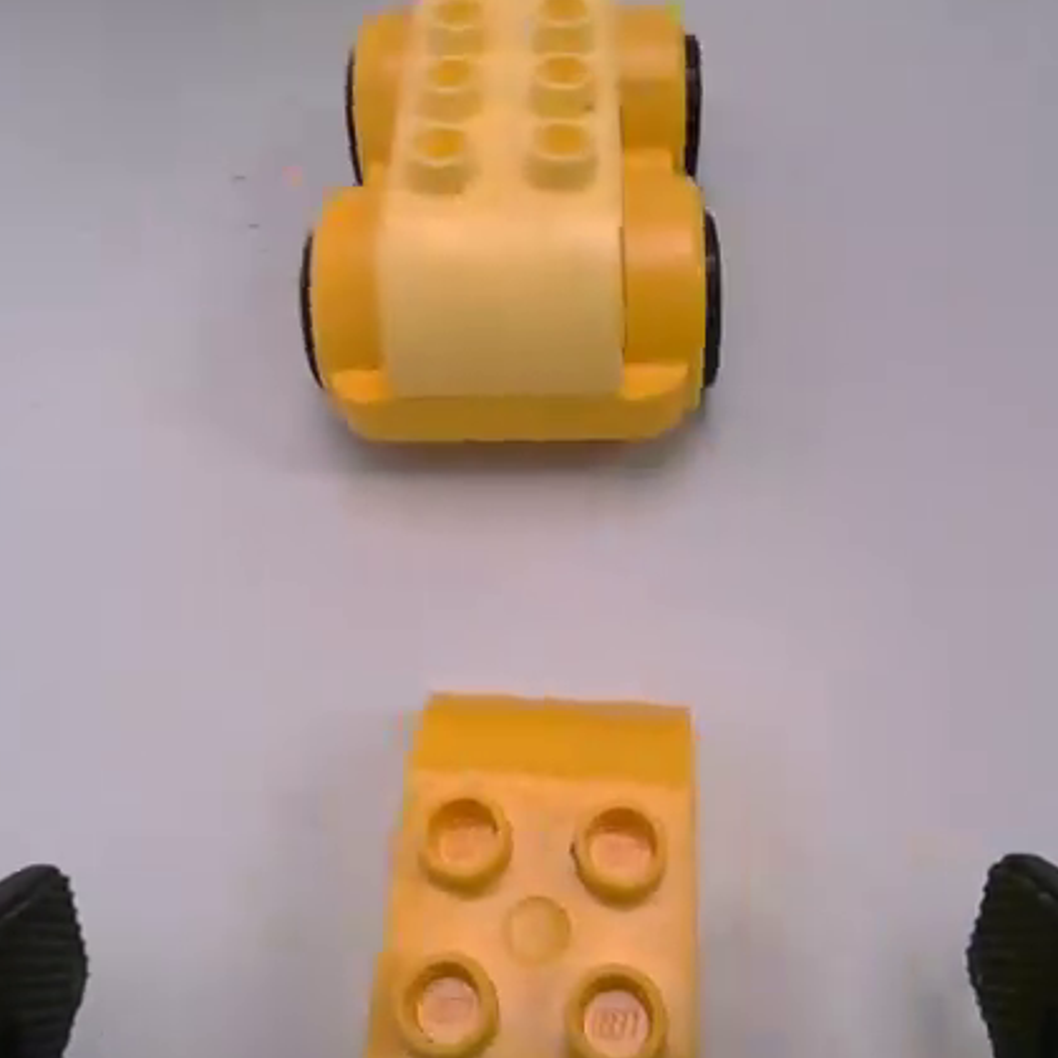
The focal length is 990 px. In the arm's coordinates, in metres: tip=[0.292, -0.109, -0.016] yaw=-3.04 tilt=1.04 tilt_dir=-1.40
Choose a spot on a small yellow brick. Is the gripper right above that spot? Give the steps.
Small yellow brick: pixel (535, 930)
Spot straight below the gripper: (535, 924)
Error right in the image ≈ 0.000 m
Error up in the image ≈ -0.001 m
Image right, in the arm's axes = (cos(yaw), sin(yaw)) = (cos(-3.04), sin(-3.04)) = (-0.995, -0.101)
Image up, in the arm's axes = (-sin(yaw), cos(yaw)) = (0.101, -0.995)
Move = error right * image right + error up * image up = 0.000 * (-0.995, -0.101) + (-0.001) * (0.101, -0.995) = (0.000, 0.001) m
Goal = tip + move = (0.292, -0.109) + (0.000, 0.001) = (0.292, -0.108) m
Length of the move = sqrt(0.000^2 + 0.001^2) = 0.001 m
Lined up (within 0.02 m)? 0.001 < 0.02, so yes
